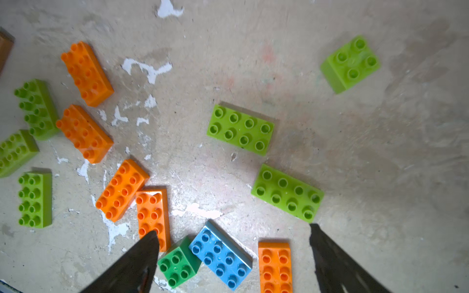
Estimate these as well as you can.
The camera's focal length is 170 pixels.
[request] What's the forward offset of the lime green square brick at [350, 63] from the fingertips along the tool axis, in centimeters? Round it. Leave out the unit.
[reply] 9
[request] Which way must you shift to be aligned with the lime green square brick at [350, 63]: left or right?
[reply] right
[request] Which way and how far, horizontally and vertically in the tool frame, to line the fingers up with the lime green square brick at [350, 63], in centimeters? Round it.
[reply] right by 10, then up by 8
